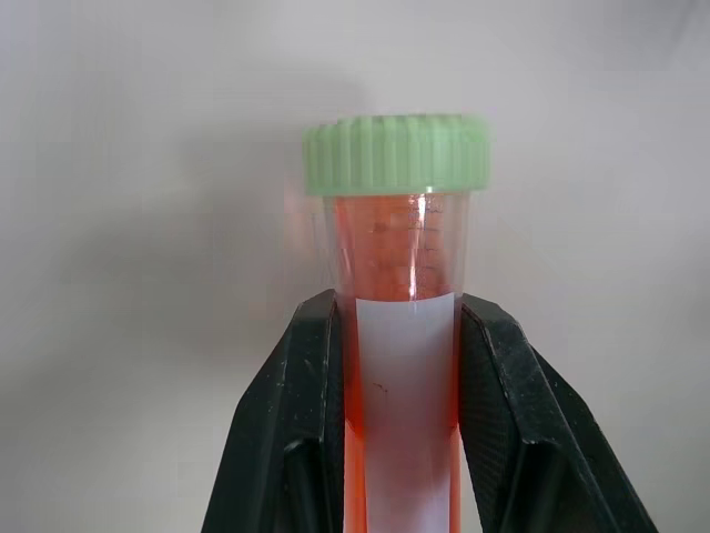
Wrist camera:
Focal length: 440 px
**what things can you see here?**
a capped tube and black gripper fingers

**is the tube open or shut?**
it's shut, with its cap on.

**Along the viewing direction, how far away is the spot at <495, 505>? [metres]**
0.067m

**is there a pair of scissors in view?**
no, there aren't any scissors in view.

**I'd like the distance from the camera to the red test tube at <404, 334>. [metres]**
0.079m

